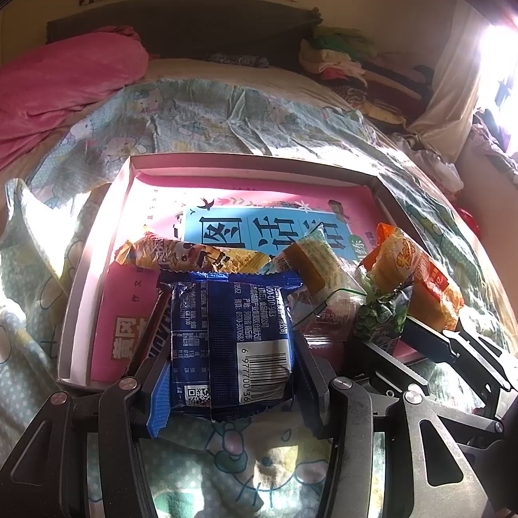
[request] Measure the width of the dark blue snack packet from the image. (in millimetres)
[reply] approximately 49 millimetres
